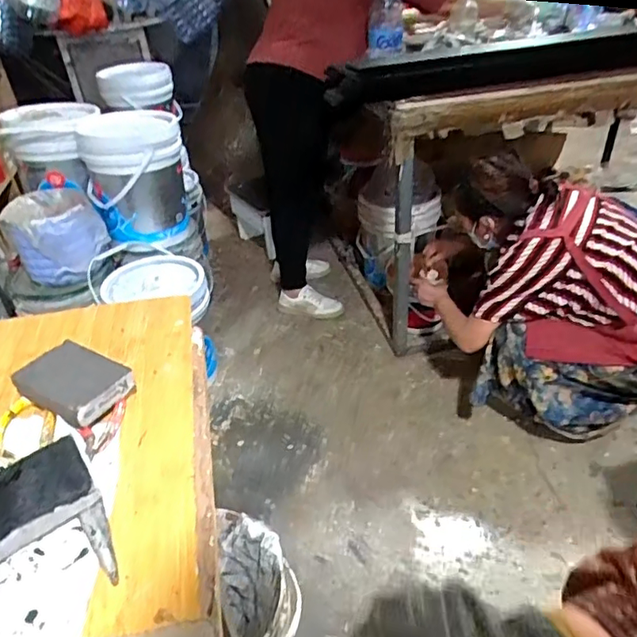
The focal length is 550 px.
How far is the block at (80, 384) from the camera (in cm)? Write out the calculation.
Endpoints: (11, 376), (134, 385)
True span ≈ 12.2 cm
Span in the image = √((134 − 11)² + (385 − 376)²) = 123 px
Depth = focal length × true span / span in the image = 550 × 12.2 / 123 = 54.6 cm
